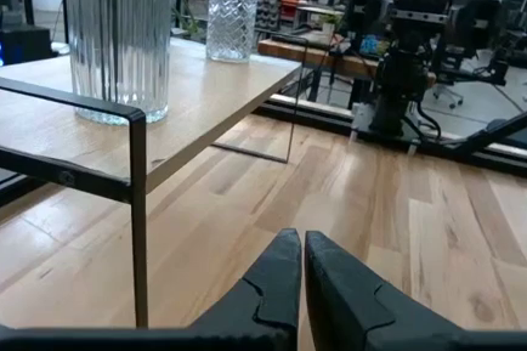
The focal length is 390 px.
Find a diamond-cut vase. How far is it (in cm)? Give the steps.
Position in the image: (236, 15)
Edge pixels: (210, 8), (256, 12)
Span in pixels = sqrt((256 - 210)**2 + (12 - 8)**2) = 46 px
Actual span ~ 5.3 cm
Depth = focal length * actual span / span in pixels = 390 * 5.3 / 46 = 44.9 cm
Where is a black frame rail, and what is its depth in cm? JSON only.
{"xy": [63, 173], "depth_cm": 18.6}
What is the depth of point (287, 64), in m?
0.50
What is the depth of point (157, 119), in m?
0.26
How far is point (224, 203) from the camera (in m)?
0.47
